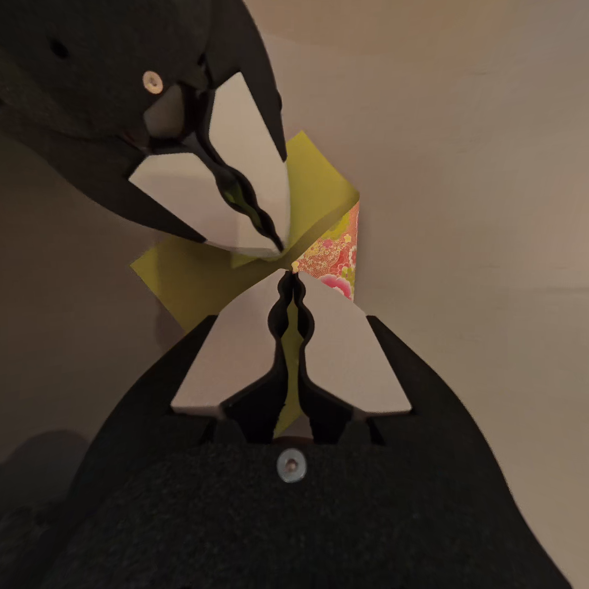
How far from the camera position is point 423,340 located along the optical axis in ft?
0.58

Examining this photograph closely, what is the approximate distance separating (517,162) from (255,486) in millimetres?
258

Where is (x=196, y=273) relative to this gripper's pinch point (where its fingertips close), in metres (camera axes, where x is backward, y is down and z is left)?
(-0.028, -0.004, 0.067)

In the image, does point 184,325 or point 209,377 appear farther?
point 184,325

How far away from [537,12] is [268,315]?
309 mm

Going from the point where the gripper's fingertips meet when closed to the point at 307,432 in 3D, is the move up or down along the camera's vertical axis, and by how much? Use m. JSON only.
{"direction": "down", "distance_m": 0.105}

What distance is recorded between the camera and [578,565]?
0.17 m

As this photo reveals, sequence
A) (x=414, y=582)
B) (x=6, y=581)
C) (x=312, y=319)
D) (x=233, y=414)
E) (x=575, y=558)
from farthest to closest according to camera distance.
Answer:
(x=575, y=558) > (x=6, y=581) > (x=312, y=319) > (x=233, y=414) > (x=414, y=582)

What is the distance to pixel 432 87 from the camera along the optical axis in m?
0.18

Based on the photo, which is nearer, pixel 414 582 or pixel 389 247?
pixel 414 582

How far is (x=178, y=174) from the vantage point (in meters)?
0.10

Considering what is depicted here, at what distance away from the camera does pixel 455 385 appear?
0.574 feet

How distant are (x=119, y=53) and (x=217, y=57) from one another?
0.03 metres

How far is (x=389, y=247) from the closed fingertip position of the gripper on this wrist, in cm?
8.0

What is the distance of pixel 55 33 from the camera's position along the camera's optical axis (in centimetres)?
6.8

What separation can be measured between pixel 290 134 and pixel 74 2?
0.13 metres

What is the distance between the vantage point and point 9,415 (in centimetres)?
16.2

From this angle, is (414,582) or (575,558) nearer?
(414,582)

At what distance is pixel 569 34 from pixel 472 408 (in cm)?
29.0

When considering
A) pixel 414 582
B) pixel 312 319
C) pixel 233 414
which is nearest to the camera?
pixel 414 582

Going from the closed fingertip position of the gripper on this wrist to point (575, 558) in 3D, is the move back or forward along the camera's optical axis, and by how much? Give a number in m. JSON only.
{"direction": "forward", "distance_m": 0.030}

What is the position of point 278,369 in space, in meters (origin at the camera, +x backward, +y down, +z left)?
(-0.073, 0.022, 0.005)

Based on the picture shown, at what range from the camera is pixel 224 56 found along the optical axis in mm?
94

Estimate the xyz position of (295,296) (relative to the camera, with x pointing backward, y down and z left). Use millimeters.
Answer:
(-119, 1, -1)

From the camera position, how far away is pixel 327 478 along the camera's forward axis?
0.156 feet

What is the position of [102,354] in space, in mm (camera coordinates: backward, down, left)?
(-166, 40, 129)
